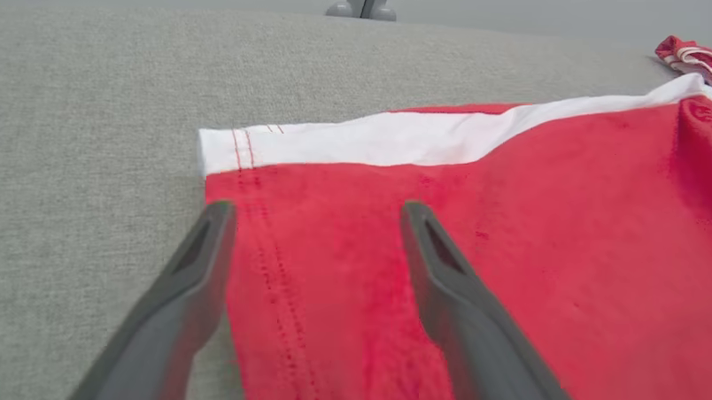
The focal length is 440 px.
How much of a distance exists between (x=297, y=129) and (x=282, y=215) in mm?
51

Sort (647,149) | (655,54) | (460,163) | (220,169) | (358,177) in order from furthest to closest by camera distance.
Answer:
(655,54)
(647,149)
(460,163)
(358,177)
(220,169)

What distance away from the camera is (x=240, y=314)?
0.129m

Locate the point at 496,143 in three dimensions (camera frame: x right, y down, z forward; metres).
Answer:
(0.070, -0.028, 0.219)

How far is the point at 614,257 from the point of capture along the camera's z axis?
186 millimetres

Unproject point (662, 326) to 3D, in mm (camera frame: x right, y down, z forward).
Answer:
(116, 48, 168)

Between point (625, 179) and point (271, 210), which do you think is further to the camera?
point (625, 179)

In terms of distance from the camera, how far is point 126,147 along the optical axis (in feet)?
0.620

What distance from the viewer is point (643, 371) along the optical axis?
0.516 feet

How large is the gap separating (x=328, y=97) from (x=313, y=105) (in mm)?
13

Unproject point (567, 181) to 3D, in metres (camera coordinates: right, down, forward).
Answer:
(0.097, -0.009, 0.205)

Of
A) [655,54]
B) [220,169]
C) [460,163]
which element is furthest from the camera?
[655,54]

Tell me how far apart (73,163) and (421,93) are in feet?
0.630

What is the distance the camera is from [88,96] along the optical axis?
0.673 feet

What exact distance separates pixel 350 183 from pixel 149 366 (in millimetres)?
116

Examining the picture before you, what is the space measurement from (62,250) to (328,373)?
0.107m

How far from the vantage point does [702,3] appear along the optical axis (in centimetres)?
80.7

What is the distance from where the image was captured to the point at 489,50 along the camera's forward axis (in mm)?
348

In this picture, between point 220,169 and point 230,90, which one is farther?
point 230,90

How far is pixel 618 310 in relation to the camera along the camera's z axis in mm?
169

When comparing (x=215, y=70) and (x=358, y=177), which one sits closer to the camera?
(x=358, y=177)

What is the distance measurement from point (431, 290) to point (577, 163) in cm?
16.3

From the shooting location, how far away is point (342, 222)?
0.160 metres
